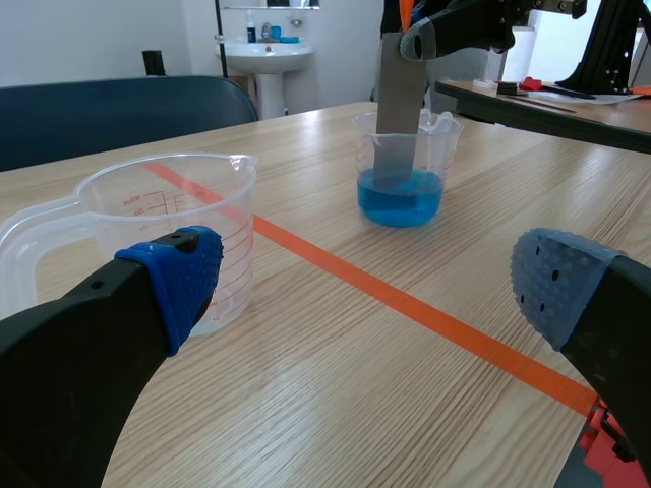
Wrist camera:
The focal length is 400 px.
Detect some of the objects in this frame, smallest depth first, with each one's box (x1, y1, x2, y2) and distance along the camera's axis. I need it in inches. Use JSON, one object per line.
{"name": "red plastic part", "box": [579, 401, 650, 488], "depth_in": 7.0}
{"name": "orange tape strip", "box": [147, 163, 597, 416], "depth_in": 7.9}
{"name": "clear plastic measuring cup", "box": [0, 154, 256, 336], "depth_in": 9.4}
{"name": "orange tape strip", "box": [143, 163, 248, 225], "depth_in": 10.1}
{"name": "clear plastic measuring cup", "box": [353, 110, 463, 227], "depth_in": 12.9}
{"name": "dark blue chair", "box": [0, 76, 257, 171], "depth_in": 21.4}
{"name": "red plastic part", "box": [520, 76, 542, 92], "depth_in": 42.5}
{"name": "white pedestal sink", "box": [225, 38, 313, 119], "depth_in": 82.4}
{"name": "soap bottle", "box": [247, 9, 256, 43], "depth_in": 83.5}

